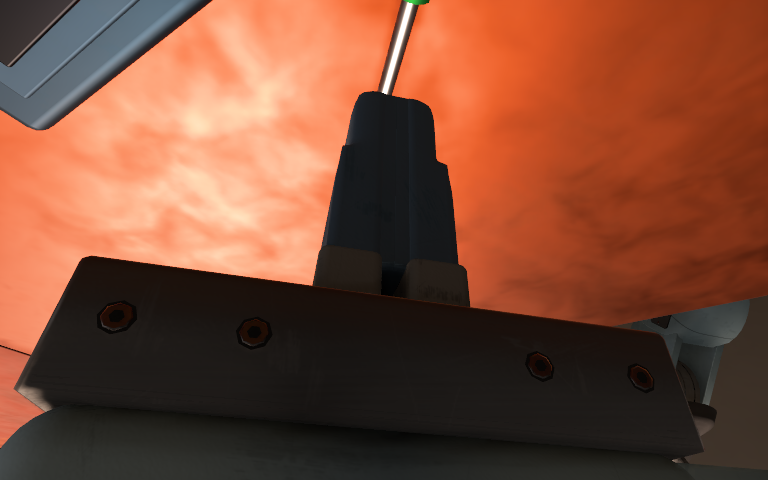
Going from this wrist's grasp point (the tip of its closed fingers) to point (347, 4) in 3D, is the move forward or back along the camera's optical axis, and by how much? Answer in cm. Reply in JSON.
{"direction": "forward", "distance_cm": 12.5}

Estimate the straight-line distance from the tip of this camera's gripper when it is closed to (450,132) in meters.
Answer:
0.209

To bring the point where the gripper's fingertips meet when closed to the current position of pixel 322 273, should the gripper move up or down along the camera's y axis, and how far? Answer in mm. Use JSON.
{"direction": "down", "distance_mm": 32}

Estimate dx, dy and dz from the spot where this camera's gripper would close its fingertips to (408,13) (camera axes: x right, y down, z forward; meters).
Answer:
(0.014, -0.097, 0.114)

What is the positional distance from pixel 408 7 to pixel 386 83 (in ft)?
0.161

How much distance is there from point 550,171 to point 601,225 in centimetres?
9.4

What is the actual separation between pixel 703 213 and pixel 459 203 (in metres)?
0.213

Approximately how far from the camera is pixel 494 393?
6.5 centimetres

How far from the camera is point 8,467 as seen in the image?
0.156 feet

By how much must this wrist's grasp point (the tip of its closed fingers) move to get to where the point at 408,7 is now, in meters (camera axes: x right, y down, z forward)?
(0.014, -0.099, 0.111)

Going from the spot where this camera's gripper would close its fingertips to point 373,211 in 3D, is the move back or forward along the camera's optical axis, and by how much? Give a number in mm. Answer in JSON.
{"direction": "back", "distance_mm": 41}

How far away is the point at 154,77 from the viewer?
0.295 m

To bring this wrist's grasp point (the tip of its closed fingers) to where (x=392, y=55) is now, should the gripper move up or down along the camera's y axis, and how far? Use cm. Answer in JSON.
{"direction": "up", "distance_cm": 8.3}

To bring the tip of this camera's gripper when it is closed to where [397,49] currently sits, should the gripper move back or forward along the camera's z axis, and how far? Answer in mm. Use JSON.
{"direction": "forward", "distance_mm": 131}

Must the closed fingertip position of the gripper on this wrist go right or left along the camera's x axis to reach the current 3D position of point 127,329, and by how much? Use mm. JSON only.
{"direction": "left", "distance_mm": 33}

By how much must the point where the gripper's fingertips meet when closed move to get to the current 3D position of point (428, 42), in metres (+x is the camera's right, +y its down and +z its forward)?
(0.028, -0.093, 0.142)

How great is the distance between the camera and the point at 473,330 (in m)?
0.070

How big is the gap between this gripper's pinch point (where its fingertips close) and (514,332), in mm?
74

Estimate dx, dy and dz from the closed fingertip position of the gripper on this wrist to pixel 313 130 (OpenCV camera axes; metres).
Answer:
(-0.051, -0.054, 0.198)

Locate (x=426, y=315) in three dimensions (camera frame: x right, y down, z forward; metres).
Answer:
(0.007, 0.012, 0.070)
